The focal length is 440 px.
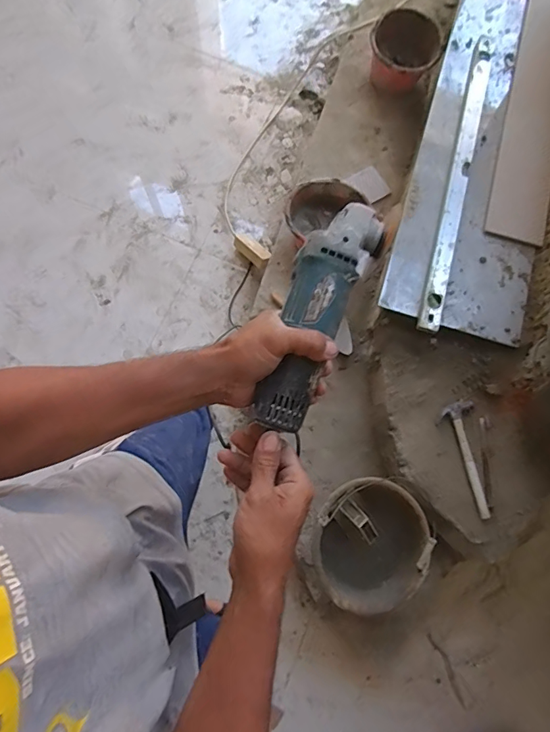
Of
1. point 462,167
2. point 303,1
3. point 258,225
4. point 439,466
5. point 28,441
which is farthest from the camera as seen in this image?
point 303,1

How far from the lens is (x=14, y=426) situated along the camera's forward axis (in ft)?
1.205

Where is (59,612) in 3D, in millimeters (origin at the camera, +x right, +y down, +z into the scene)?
(-120, 138, 247)

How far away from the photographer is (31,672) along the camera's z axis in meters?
0.217

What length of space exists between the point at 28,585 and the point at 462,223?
48.87 inches

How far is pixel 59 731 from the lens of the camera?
0.239 meters

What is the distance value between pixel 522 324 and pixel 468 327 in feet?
0.445

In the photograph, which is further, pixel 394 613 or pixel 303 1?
pixel 303 1

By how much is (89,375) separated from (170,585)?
0.291 meters

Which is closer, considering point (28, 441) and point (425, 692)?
point (28, 441)

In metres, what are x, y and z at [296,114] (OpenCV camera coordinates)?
(0.083, -0.980, 1.723)

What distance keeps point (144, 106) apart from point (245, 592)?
6.065ft

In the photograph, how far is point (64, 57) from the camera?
1734 mm

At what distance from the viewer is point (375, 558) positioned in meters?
1.091

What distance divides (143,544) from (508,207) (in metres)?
1.220

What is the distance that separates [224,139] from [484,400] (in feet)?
4.305

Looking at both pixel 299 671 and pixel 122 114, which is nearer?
pixel 299 671

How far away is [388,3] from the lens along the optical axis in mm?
1617

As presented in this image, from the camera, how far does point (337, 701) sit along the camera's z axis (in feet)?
4.050

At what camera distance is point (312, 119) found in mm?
1719

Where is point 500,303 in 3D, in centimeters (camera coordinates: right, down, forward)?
(58.4, -16.1, 114.6)

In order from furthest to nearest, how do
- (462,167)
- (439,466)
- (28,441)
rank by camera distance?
(462,167) → (439,466) → (28,441)

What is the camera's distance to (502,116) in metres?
1.291
